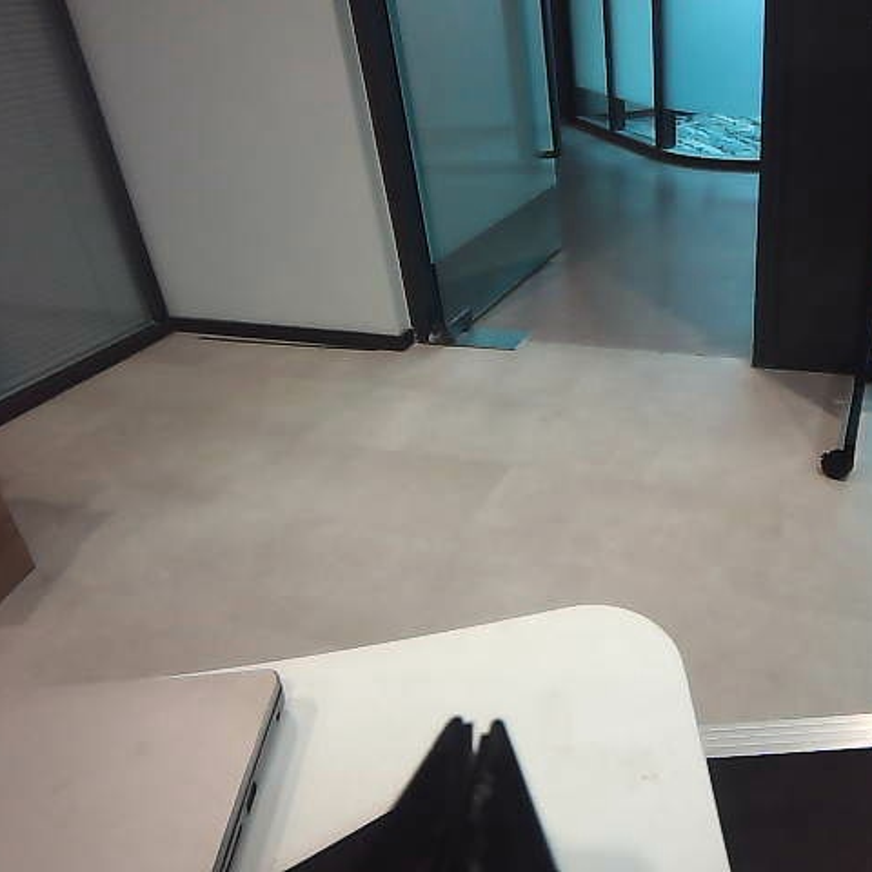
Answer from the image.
<question>Do we move right or left to line up with the laptop at (108, 776)? Return JSON.</question>
<answer>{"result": "left"}</answer>
<question>How far is the laptop at (108, 776) in front of your fingers, counting only the direction they point (metres)? Return JSON.</question>
<answer>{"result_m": 0.162}</answer>
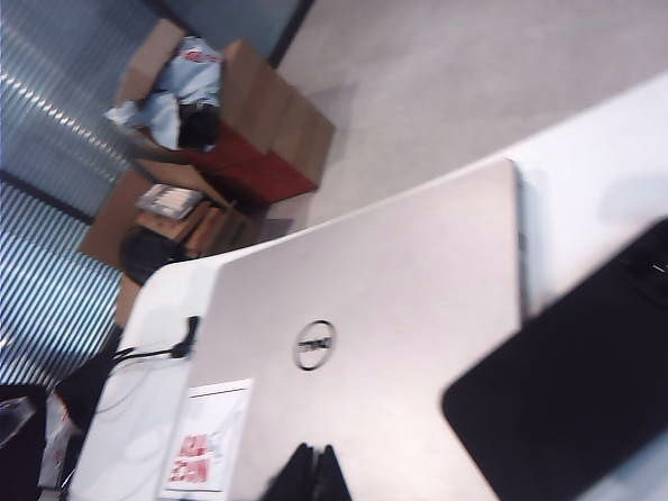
<question>Do we move right or left to line up with the dark phone at (618, 360)? Return JSON.</question>
<answer>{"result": "right"}</answer>
<question>How far is the dark phone at (618, 360) in front of your fingers, counting only the direction they point (metres)? Return JSON.</question>
<answer>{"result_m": 0.127}</answer>
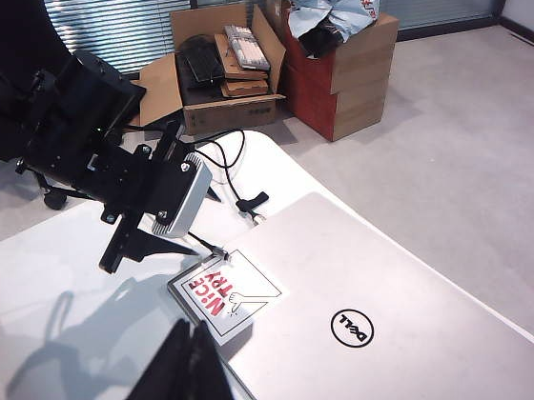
<question>Do we move right or left to line up with the laptop at (359, 321)? Return JSON.</question>
<answer>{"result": "right"}</answer>
<question>How far is the laptop at (359, 321) in front of your fingers, counting only the direction they point (metres)? Return JSON.</question>
<answer>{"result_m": 0.223}</answer>
